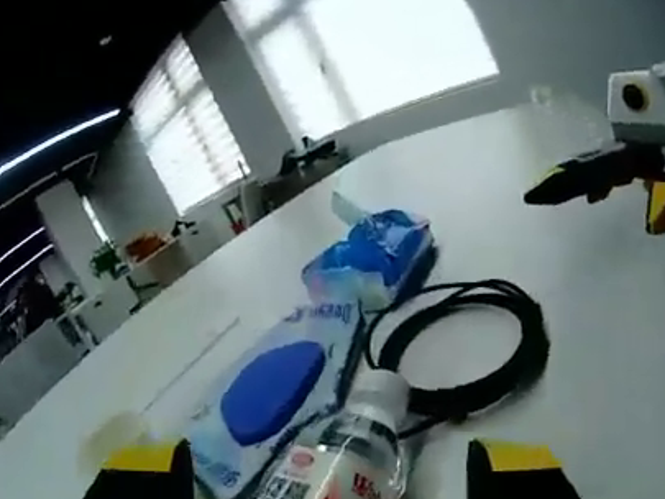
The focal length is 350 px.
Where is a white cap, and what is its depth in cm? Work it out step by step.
Pixel: (380, 391)
Endpoints: (354, 382), (407, 406)
Size in the image = √((407 − 354)² + (406 − 382)²) = 58 px
True size ≈ 3.3 cm
Depth = focal length × true size / size in the image = 350 × 3.3 / 58 = 19.9 cm
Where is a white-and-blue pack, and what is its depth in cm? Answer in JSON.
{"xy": [288, 383], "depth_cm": 27.4}
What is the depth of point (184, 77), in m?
3.082
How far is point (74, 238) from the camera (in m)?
4.372
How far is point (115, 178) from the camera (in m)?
4.717
